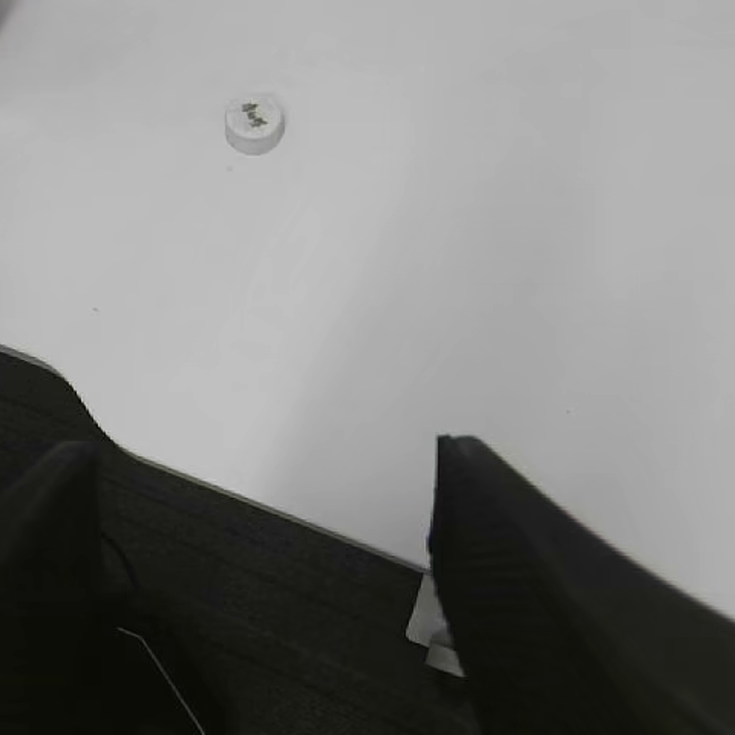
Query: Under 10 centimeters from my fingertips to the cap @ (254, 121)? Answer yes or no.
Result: no
